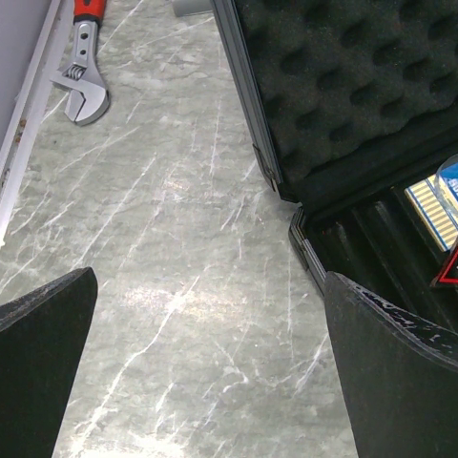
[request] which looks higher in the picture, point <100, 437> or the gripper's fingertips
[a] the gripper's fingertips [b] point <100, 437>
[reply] a
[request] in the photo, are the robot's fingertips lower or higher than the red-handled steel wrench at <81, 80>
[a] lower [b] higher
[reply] a
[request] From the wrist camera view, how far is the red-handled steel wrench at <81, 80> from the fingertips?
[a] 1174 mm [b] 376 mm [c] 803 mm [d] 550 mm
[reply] b
